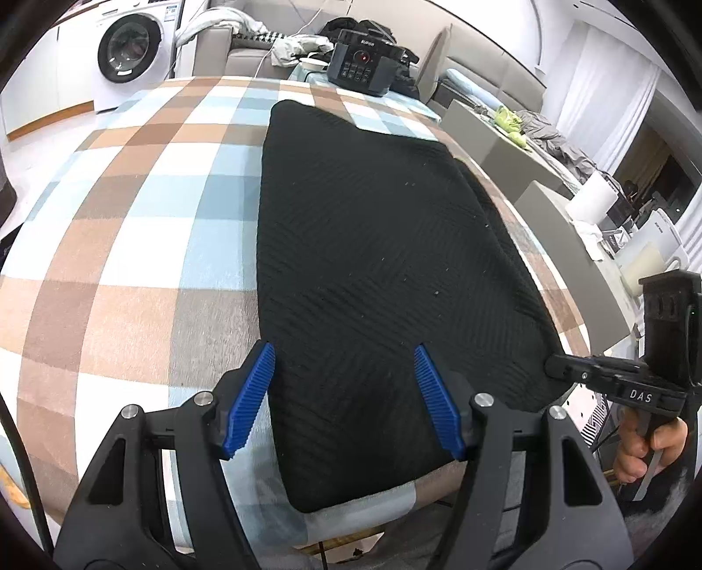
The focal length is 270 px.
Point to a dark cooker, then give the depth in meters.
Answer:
[361,68], 0.810 meters

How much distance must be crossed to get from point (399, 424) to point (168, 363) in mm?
134

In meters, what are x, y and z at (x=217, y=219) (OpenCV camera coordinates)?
(-0.101, -0.046, 0.199)

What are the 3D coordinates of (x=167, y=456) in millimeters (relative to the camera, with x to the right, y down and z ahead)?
(-89, 92, 94)

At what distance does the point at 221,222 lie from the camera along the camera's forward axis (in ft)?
0.65

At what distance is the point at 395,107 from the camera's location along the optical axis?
585 mm

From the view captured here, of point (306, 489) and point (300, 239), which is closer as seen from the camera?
point (306, 489)

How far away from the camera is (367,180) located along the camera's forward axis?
0.26m

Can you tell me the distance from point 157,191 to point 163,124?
0.549 feet

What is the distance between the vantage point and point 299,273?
0.17 metres

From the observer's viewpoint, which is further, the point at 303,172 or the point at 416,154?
the point at 416,154

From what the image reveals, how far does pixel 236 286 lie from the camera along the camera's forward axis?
0.17 meters

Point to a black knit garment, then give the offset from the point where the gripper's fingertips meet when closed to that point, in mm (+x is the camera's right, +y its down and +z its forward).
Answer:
[373,241], offset (24, -62, 77)

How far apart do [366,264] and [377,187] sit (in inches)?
3.99

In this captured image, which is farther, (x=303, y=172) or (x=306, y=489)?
(x=303, y=172)

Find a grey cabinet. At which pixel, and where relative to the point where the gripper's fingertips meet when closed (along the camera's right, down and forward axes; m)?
(484,146), offset (0.474, -0.469, 0.613)

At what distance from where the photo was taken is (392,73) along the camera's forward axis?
87.1 centimetres

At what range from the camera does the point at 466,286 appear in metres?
0.21

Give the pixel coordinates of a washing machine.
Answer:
(127,52)

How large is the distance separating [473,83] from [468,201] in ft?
9.10

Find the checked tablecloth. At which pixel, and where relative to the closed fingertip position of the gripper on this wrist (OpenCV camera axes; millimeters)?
[131, 262], offset (-151, -45, 20)

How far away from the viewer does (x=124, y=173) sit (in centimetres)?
19.7
